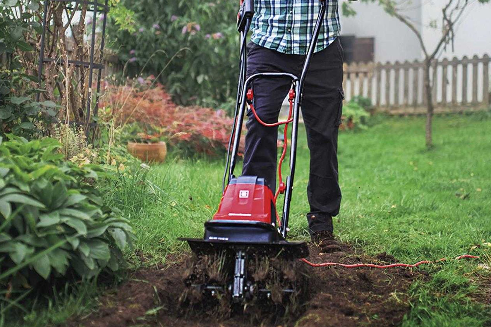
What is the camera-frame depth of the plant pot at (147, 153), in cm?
616.8
